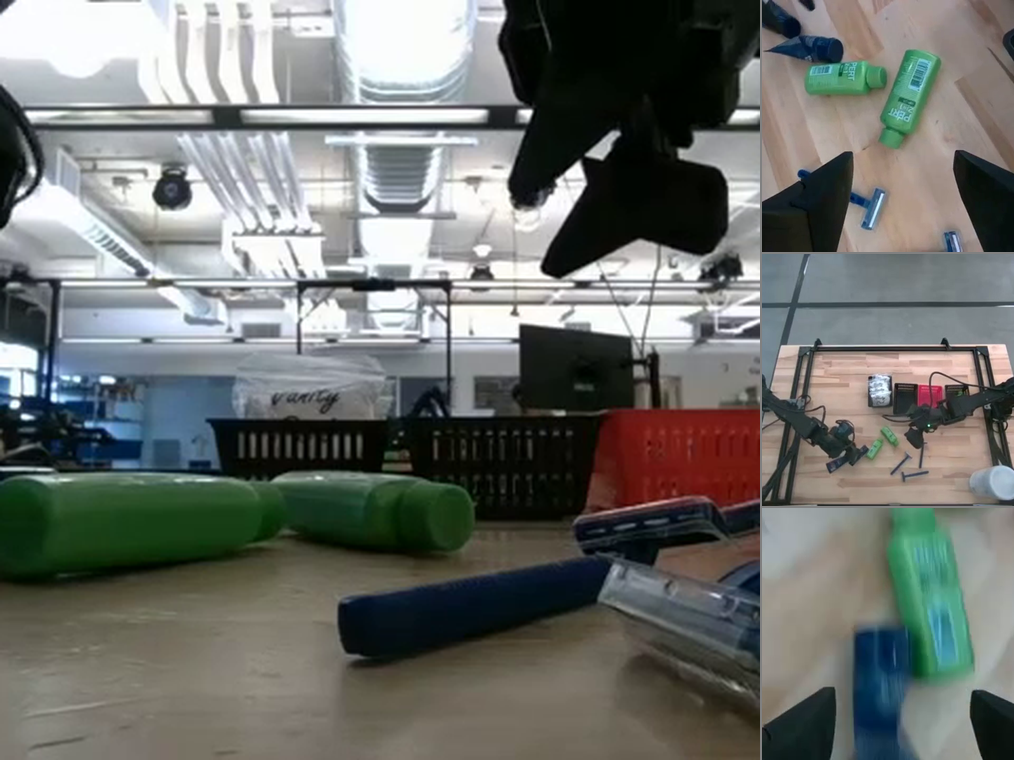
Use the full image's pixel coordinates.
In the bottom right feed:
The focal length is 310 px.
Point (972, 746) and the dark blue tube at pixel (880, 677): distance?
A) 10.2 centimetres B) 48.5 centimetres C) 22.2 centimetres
A
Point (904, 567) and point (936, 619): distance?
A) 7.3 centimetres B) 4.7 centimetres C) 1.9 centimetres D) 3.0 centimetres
D
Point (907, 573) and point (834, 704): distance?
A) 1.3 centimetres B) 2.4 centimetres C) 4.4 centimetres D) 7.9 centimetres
D
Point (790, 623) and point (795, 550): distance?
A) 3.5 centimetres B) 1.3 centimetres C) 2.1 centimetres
A
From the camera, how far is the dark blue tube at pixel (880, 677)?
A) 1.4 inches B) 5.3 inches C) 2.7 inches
B
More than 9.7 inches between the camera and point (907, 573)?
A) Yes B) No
B
